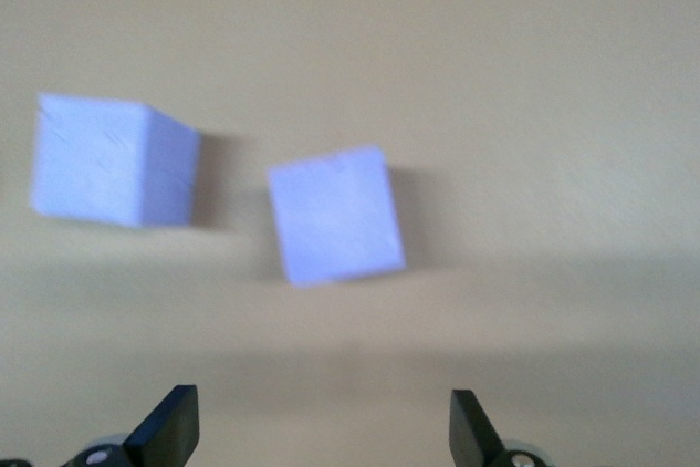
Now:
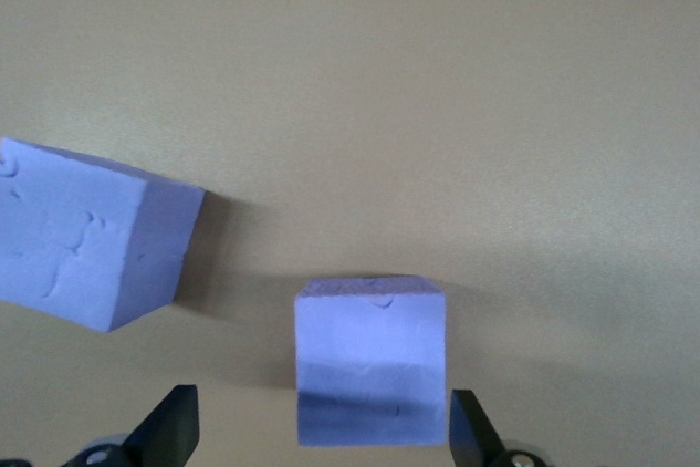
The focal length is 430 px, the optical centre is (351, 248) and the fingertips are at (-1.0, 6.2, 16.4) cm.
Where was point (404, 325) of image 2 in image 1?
[356, 180]
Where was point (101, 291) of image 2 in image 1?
[126, 193]
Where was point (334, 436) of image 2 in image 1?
[318, 270]
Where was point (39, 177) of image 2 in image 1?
[71, 119]
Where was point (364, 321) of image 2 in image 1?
[325, 183]
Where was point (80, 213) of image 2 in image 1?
[104, 139]
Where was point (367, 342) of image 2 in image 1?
[330, 197]
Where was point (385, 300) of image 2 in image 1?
[338, 163]
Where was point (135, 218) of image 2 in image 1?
[146, 139]
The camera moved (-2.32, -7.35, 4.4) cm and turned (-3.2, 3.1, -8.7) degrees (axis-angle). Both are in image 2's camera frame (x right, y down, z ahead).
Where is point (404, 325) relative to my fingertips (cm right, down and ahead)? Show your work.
In image 1: (356, 180)
Lens distortion: small
Without the rotation = (356, 180) rotated by (3.2, -3.1, 8.7) degrees = (345, 155)
Shift in y = 155 - 325 = -170 px
Pixels from centre = 155 - 248 = -93 px
Depth = (focal length * move down - pixels from centre * move ahead) / shift = (430 * (-7.35) - (-93) * 4.4) / (-170) = (-3160.5 - (-409.2)) / (-170) = -2751.3 / (-170) = 16.2 cm
Right of the camera = (x - centre x) * depth / focal length = (404 - 351) * 16.2 / 430 = 2.0 cm
Down from the camera = (y - centre y) * depth / focal length = (325 - 248) * 16.2 / 430 = 2.9 cm
From the fingertips = (right, down, depth) - fingertips = (2.0, 2.9, 16.2) - (-1.0, 6.2, 16.4) = (3.0, -3.3, -0.2) cm
Would closing now pinch that exact spot? no
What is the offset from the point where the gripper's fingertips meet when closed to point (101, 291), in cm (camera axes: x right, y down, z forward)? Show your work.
In image 1: (126, 193)
Lens distortion: small
Without the rotation = (126, 193) rotated by (3.2, -3.1, 8.7) degrees = (106, 130)
Shift in y = 130 - 291 = -161 px
Pixels from centre = 130 - 248 = -118 px
Depth = (focal length * move down - pixels from centre * move ahead) / shift = (430 * (-7.35) - (-118) * 4.4) / (-161) = (-3160.5 - (-519.2)) / (-161) = -2641.3 / (-161) = 16.4 cm
Right of the camera ≈ -9.7 cm
Down from the camera ≈ 1.7 cm
From the fingertips = (right, down, depth) - fingertips = (-9.7, 1.7, 16.4) - (-1.0, 6.2, 16.4) = (-8.7, -4.5, 0.0) cm
Would closing now pinch that exact spot? no
